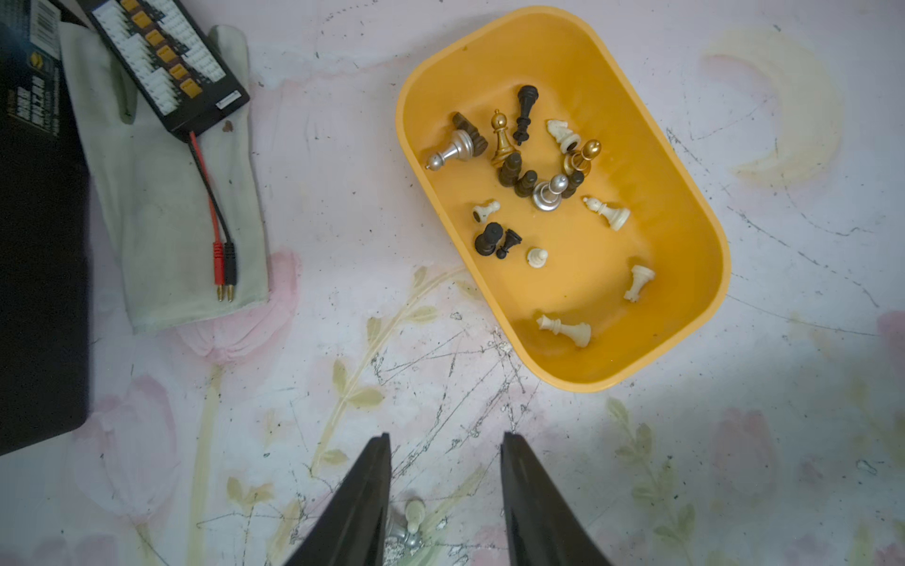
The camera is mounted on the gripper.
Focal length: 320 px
Operator: Looking through the wrist camera, on which side of the gripper would you find the gold pawn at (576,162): right or left?
a) right
b) left
Robot: a
Operator: In a sideways sweep starting at the far left edge of the camera view, does the gripper line up with the gold pawn after or before its current spot?
a) before
b) after
Robot: b
Operator: To set a sponge in the opposite half of the image from the grey cloth at (149,185), should the robot put it in the left or right half?
a) right
b) left
Robot: a
